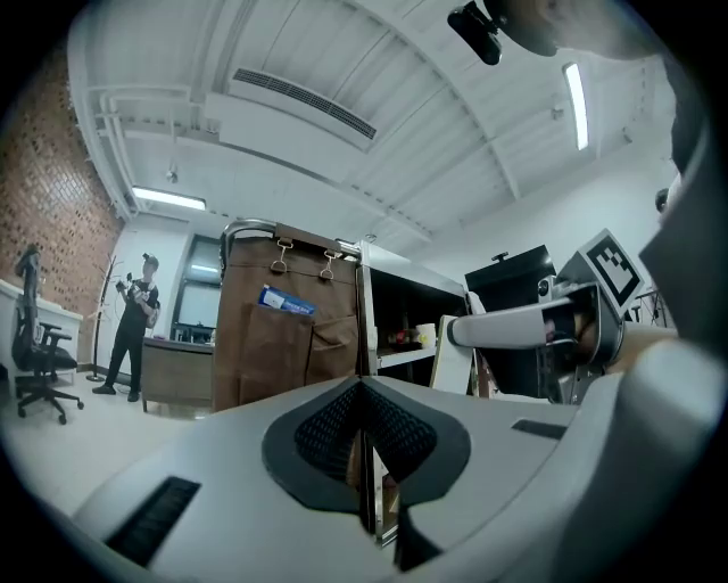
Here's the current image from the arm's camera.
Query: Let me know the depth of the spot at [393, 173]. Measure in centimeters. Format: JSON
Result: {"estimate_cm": 233.8}
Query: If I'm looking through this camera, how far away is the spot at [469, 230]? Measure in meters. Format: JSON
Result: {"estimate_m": 3.269}
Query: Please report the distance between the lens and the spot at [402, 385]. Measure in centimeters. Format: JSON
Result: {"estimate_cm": 9.4}
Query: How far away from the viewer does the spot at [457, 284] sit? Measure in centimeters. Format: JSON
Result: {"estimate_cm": 87.2}
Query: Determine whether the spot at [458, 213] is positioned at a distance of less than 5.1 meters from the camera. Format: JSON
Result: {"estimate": true}
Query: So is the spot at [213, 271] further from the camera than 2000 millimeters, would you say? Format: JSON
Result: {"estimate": true}
